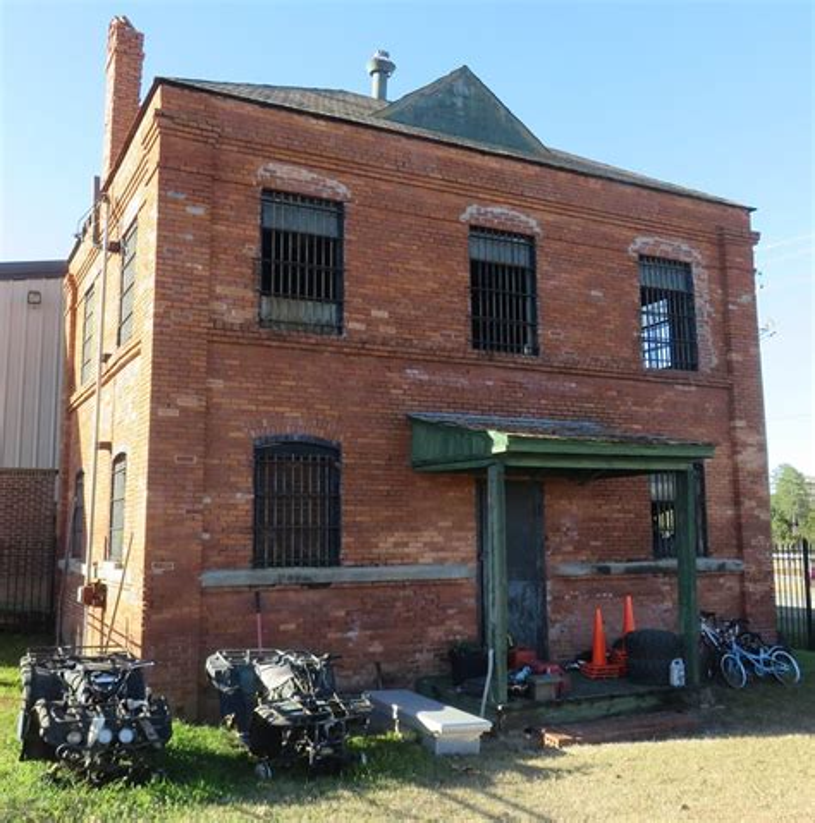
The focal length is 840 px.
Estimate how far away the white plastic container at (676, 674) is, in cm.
1018.8
